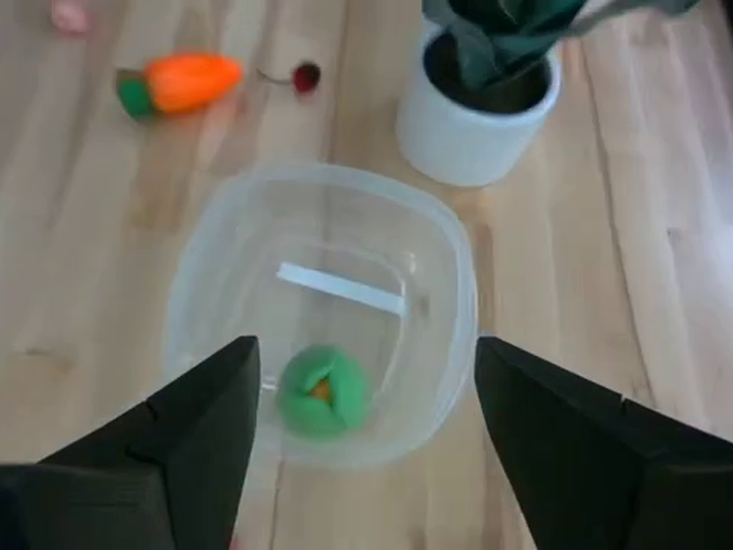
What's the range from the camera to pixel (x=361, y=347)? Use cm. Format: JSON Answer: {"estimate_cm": 31.7}
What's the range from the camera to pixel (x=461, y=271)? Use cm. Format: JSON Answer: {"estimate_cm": 30.2}
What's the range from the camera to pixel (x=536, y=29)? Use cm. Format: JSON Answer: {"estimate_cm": 25.6}
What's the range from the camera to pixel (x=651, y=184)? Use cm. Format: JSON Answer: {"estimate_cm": 39.2}
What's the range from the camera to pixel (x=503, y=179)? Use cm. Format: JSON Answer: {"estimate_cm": 37.9}
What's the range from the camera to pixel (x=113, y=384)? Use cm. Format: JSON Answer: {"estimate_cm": 29.2}
